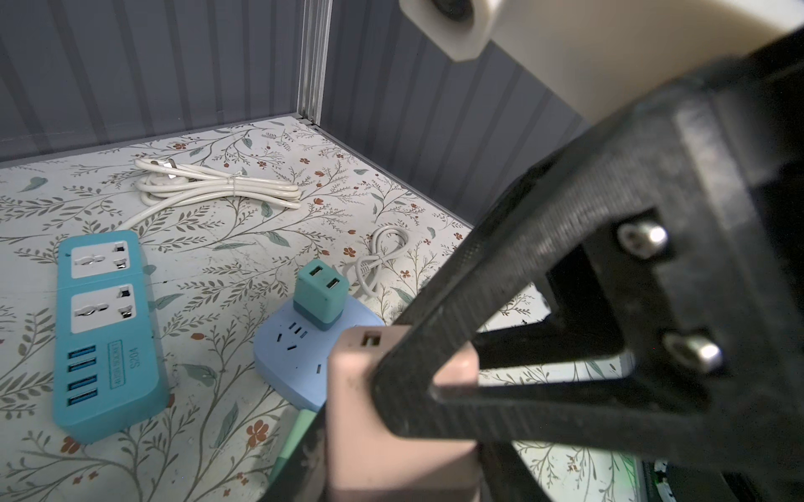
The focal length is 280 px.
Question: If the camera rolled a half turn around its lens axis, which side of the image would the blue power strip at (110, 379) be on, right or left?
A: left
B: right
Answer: B

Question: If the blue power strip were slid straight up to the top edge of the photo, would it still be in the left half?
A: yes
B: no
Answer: A

